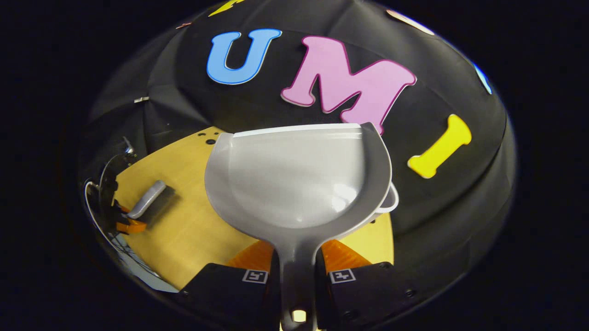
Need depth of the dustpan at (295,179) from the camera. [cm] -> About 14.8 centimetres
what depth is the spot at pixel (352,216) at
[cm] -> About 11.7 centimetres
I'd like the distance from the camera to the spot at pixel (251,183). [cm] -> About 14.9 centimetres
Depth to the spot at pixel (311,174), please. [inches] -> About 5.8 inches
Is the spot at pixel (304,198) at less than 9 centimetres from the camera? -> No
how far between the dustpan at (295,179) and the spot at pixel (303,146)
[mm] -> About 42 millimetres
